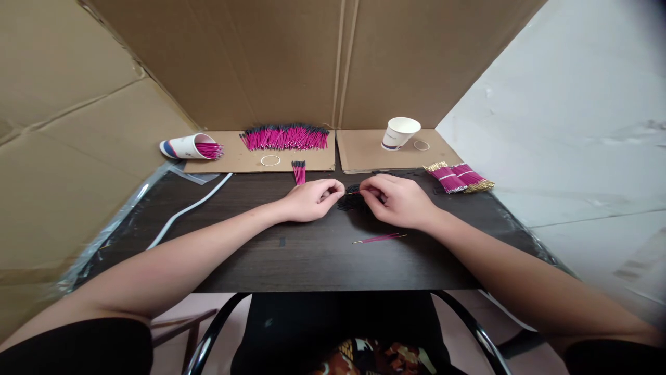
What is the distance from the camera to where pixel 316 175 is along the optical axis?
0.404m

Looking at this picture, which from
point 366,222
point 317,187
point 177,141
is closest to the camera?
point 317,187

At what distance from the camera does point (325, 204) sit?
0.962ft

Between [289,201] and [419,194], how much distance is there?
0.674ft

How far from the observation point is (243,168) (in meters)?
0.398

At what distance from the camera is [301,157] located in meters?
0.421

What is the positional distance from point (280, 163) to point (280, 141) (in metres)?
0.087

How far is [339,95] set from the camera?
0.393m

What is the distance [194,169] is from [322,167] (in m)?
0.305

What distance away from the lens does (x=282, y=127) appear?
45.2 cm

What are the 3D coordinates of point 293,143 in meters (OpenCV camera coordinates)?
(-0.086, -0.155, 0.431)

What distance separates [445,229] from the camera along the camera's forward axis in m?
0.244

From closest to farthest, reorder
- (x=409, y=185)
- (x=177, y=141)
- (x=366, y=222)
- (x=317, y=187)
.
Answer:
(x=409, y=185), (x=317, y=187), (x=366, y=222), (x=177, y=141)

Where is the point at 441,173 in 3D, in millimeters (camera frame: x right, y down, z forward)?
(267, -48, 386)

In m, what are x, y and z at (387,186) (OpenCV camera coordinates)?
(0.094, -0.005, 0.255)

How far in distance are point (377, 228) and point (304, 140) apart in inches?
13.08

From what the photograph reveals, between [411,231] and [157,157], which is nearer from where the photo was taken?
[411,231]

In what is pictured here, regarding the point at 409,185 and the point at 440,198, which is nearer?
the point at 409,185

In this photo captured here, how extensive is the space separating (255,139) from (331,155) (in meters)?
0.210

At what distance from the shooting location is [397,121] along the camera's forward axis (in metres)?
0.387

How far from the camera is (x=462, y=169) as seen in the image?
1.289ft

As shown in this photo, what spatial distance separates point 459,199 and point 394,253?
231 millimetres

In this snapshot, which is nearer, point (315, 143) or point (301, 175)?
point (301, 175)
